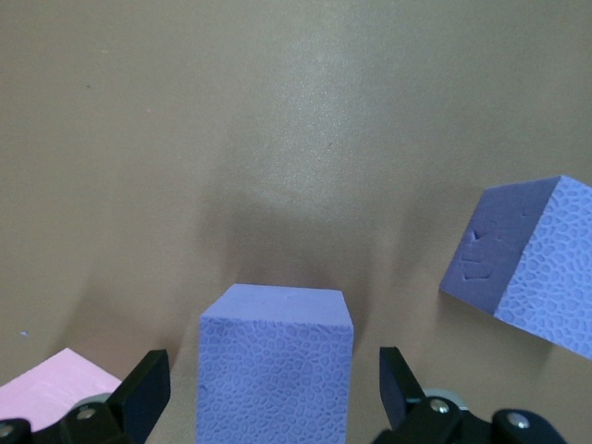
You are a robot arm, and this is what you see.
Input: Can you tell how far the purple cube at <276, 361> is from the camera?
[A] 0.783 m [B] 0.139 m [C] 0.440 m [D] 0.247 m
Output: [B] 0.139 m
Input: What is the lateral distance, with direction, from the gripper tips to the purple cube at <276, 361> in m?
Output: 0.002 m to the right.
